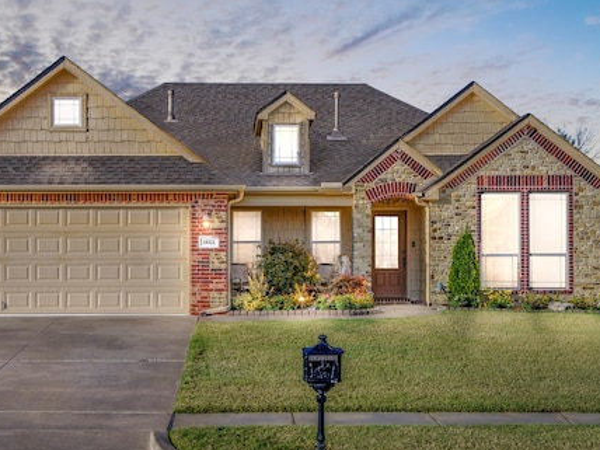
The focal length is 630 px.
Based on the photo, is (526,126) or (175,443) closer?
(175,443)

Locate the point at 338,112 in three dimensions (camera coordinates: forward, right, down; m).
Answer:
(21.07, 1.27, -3.73)

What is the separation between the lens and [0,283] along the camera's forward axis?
14377mm

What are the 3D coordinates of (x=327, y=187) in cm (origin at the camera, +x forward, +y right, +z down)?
(1675, 71, -100)

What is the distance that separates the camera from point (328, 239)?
18.5 metres

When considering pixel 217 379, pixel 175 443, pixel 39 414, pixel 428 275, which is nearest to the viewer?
pixel 175 443

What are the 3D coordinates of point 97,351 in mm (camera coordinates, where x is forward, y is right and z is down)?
(10847, -3587, 2233)

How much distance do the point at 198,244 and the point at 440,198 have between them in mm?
6285

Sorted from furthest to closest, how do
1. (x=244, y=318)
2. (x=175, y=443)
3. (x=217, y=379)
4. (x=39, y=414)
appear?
(x=244, y=318), (x=217, y=379), (x=39, y=414), (x=175, y=443)

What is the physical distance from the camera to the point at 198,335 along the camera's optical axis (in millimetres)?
11897

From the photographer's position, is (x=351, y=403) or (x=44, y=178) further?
(x=44, y=178)

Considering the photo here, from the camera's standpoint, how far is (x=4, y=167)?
1463 cm

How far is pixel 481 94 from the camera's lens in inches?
725

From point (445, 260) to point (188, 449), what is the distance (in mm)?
11363

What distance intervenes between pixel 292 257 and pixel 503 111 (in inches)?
306

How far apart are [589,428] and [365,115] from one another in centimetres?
1553

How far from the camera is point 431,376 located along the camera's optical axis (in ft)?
30.1

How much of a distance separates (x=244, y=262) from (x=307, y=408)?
433 inches

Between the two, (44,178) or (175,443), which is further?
(44,178)

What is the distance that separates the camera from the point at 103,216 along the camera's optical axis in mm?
14644

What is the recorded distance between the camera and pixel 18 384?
859 cm

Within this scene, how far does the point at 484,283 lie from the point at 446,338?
4961mm

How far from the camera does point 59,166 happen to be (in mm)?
14836
